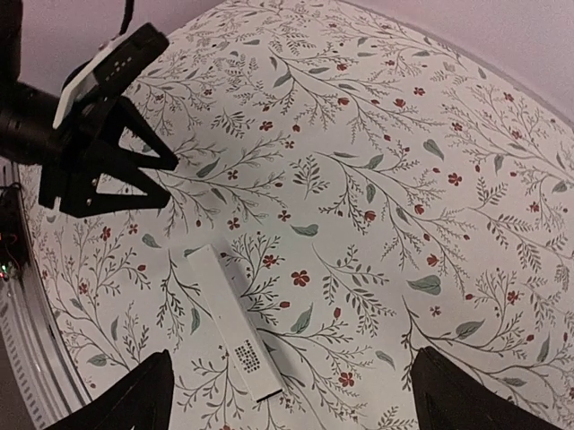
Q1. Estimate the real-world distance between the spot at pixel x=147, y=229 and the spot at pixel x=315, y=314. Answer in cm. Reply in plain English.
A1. The estimated distance from the spot at pixel x=315, y=314 to the spot at pixel x=147, y=229 is 21.6 centimetres.

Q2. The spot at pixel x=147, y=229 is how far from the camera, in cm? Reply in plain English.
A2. Along the camera's viewing axis, the spot at pixel x=147, y=229 is 33.8 centimetres out.

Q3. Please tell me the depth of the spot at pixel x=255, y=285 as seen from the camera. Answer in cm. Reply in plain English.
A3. The estimated depth of the spot at pixel x=255, y=285 from the camera is 29.0 centimetres.

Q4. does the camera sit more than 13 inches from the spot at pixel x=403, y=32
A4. Yes

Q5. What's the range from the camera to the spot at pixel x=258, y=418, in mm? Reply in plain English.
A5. The estimated depth of the spot at pixel x=258, y=418 from the camera is 233 millimetres.

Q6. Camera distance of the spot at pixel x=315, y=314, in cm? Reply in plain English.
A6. Measured from the camera, the spot at pixel x=315, y=314 is 26.9 centimetres away.

